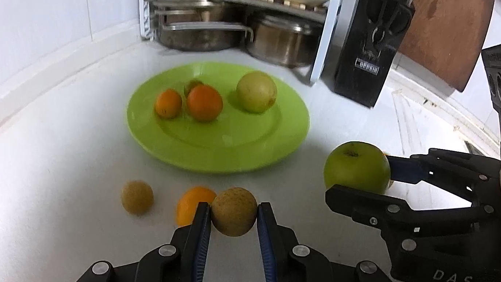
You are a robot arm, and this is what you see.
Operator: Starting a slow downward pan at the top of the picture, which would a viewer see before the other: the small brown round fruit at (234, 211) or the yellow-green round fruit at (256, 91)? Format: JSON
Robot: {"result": "the yellow-green round fruit"}
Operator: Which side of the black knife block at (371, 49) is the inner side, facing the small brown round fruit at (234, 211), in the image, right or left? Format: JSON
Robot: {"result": "left"}
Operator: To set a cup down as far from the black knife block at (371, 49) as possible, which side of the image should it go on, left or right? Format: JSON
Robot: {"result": "left"}
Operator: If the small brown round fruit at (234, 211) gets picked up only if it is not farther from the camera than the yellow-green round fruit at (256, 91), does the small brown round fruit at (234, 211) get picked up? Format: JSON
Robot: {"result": "yes"}
